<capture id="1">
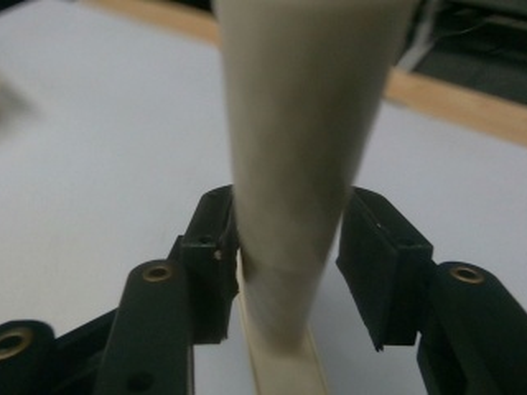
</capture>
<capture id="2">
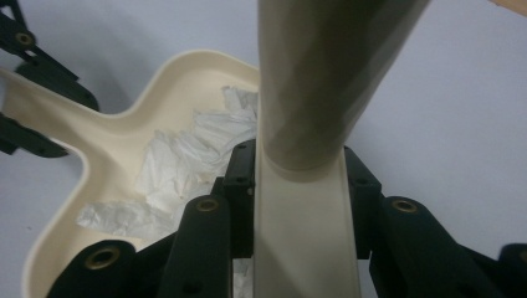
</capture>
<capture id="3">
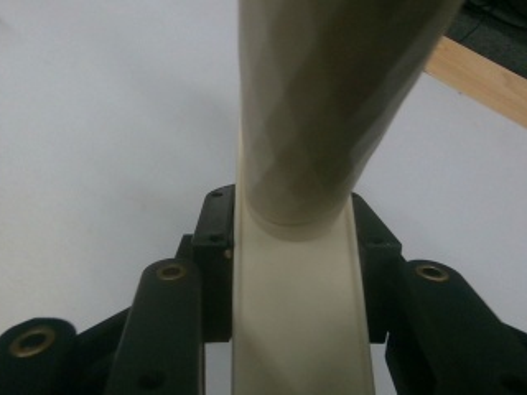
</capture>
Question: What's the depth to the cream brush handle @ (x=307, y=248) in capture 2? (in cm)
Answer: 7.0 centimeters

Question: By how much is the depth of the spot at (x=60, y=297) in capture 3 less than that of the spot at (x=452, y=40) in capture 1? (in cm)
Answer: 154.4 centimeters

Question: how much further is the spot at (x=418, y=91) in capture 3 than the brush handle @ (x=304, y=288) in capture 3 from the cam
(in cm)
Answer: 22.6 centimeters

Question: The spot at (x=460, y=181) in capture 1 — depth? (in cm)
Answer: 29.8 centimeters

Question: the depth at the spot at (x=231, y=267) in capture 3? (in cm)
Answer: 8.0 centimeters

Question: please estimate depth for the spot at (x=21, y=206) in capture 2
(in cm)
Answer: 17.1 centimeters

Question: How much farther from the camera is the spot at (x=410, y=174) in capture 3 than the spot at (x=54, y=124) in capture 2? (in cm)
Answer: 9.7 centimeters

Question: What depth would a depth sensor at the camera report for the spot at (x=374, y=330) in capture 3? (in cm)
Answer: 8.0 centimeters

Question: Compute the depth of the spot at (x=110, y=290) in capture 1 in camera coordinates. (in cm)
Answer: 23.8 centimeters

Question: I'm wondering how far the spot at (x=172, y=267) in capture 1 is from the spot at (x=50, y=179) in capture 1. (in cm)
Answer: 28.7 centimeters

